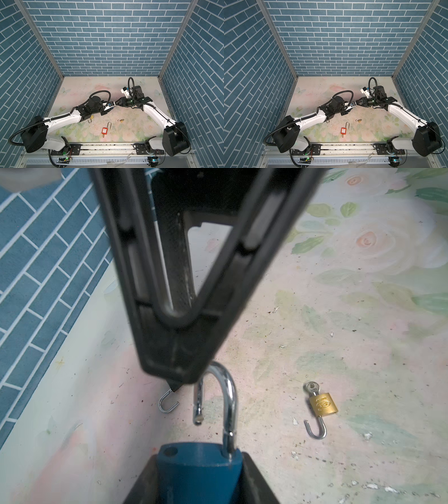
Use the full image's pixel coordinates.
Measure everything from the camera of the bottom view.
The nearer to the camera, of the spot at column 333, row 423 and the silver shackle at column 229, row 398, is the silver shackle at column 229, row 398.
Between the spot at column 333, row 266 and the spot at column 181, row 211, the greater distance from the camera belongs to the spot at column 333, row 266.
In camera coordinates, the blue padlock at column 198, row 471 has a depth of 7 centimeters.
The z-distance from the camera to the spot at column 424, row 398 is 21 centimeters.
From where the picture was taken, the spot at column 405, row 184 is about 36 centimeters away.
